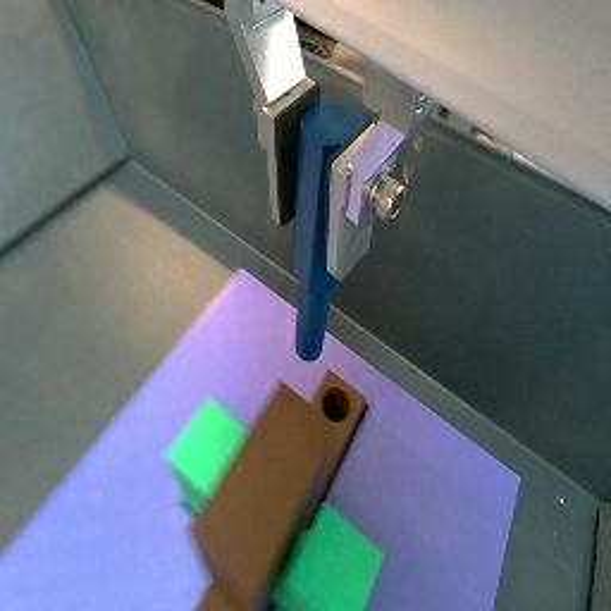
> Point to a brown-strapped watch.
No brown-strapped watch in view
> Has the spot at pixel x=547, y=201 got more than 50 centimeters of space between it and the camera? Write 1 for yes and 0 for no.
0
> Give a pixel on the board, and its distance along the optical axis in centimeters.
x=454, y=502, 22.7 centimeters
